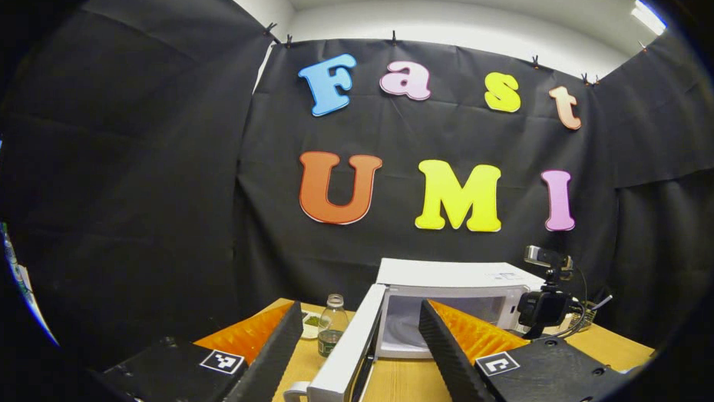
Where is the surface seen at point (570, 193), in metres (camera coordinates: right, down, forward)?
(0.882, -0.030, 0.736)

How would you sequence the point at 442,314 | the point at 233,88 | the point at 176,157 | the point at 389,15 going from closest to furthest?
the point at 442,314 → the point at 176,157 → the point at 233,88 → the point at 389,15

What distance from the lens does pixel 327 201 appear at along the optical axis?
2.796ft

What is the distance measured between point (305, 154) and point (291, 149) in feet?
0.198

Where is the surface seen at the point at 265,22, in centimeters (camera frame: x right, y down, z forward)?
(-47.0, -98.6, 83.7)

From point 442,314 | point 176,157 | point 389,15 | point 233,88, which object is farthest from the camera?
point 389,15

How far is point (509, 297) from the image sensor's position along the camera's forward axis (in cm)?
39.1

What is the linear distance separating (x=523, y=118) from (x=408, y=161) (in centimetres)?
57.7

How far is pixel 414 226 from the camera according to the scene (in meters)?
0.828

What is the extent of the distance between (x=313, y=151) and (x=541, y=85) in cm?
113.3

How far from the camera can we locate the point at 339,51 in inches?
36.88

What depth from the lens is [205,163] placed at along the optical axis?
0.702m

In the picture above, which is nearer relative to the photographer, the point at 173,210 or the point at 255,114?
the point at 173,210

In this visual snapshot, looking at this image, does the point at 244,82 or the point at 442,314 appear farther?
the point at 244,82

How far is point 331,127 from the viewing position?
0.895 m

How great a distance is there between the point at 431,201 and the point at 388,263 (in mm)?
346

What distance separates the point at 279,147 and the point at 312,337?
73.2cm

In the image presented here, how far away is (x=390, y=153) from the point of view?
87.3 cm

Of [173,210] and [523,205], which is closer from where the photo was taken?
[173,210]

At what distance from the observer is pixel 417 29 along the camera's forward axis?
38.10 inches

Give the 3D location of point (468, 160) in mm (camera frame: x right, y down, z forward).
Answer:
(420, -173, 845)

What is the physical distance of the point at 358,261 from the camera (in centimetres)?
82.3

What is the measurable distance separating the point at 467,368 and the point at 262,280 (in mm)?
905
